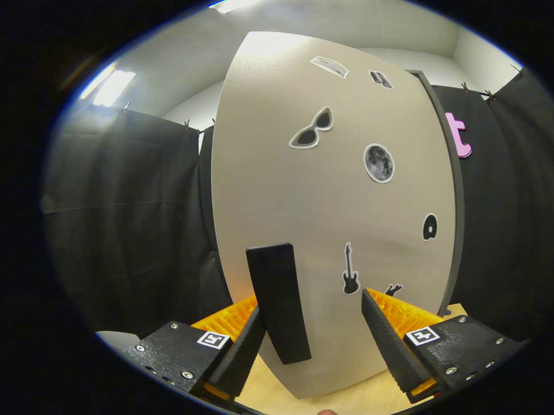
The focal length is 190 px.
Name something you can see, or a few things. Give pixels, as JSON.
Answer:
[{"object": "shoe cabinet door", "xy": [335, 202]}]

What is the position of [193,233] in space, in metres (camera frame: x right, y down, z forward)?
(-0.516, 0.169, 1.068)

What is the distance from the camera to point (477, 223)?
1.589 ft

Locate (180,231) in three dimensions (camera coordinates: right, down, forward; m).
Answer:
(-0.577, 0.150, 1.011)

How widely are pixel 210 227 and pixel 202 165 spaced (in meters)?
0.476

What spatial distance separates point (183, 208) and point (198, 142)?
0.555 meters

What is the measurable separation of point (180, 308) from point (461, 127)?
74.03 inches

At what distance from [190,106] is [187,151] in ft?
3.621

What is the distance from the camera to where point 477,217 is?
0.485 m

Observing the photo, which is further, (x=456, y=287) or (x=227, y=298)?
(x=227, y=298)

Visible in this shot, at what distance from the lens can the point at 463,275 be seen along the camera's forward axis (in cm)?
50.5

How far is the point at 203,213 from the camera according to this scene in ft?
3.768

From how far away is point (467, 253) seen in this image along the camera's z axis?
506mm

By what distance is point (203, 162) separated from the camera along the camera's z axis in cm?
119.1

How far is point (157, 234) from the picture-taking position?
89.6cm

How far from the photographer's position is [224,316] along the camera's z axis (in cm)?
10.3

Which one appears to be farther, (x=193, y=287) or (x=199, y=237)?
(x=199, y=237)

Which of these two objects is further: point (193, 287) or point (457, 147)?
point (193, 287)
